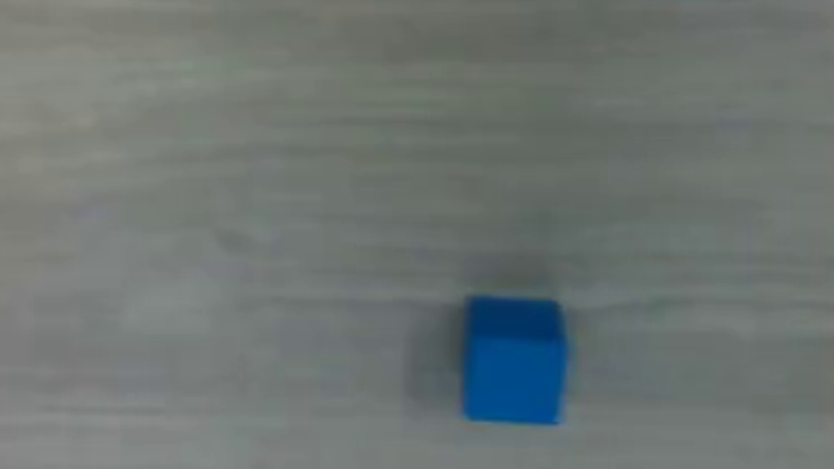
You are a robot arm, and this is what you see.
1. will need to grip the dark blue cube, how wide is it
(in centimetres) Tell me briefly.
About 2.7cm.
